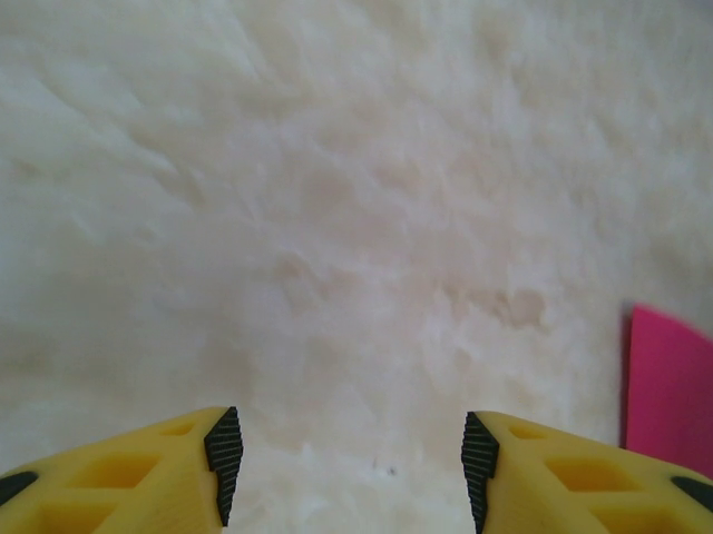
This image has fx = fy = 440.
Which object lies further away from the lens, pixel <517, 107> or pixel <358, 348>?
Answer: pixel <517, 107>
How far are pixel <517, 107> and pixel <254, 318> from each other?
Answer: 9.9 inches
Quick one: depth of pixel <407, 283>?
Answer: 9.6 inches
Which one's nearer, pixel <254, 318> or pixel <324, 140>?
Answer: pixel <254, 318>
